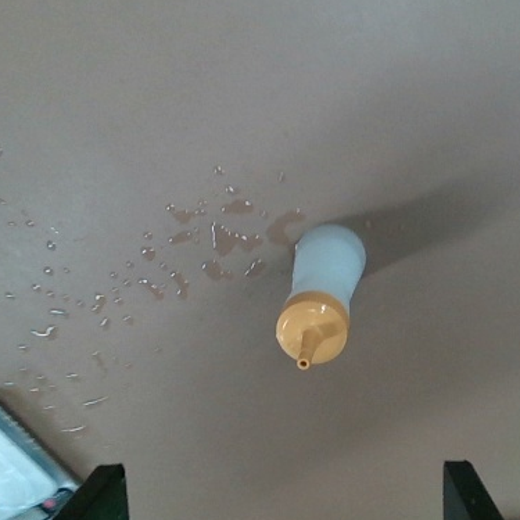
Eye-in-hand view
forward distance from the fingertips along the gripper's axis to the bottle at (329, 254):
12.4 inches
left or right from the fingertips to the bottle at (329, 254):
Right
